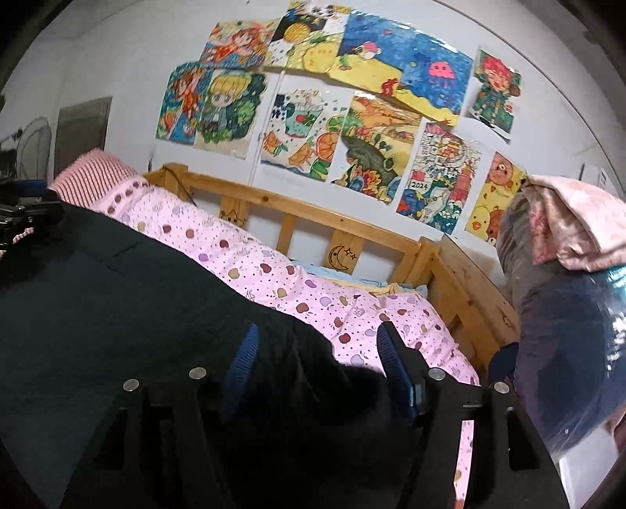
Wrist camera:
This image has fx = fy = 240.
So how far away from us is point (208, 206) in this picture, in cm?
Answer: 89.3
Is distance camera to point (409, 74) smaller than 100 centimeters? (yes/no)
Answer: yes
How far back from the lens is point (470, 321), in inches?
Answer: 19.5
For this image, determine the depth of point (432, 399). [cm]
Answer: 6.2
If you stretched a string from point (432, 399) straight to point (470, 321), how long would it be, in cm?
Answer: 56.3
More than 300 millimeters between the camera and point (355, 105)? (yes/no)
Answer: yes
